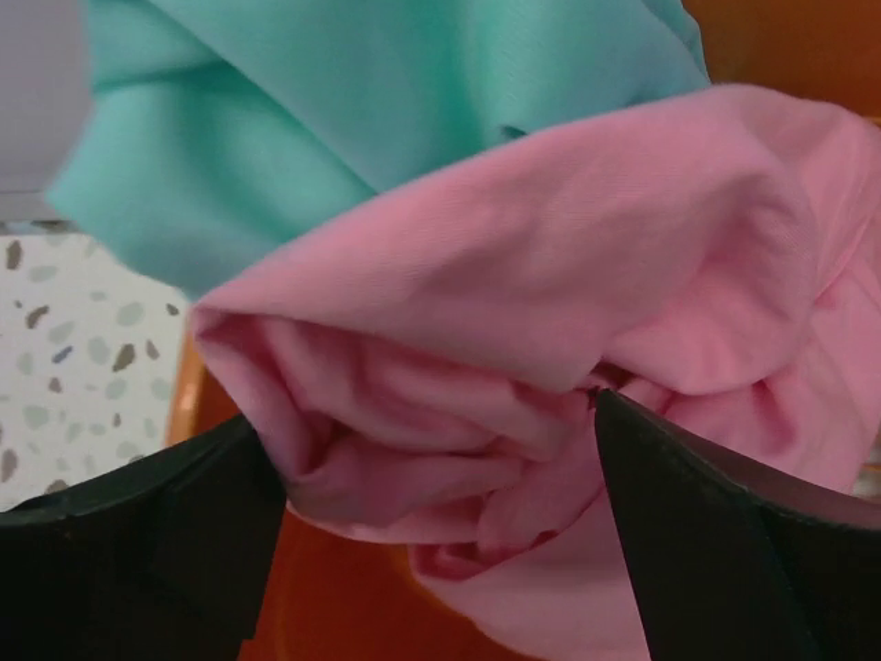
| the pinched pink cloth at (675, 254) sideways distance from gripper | Right 48 mm |
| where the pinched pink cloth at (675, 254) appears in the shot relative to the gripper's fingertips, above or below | Above |
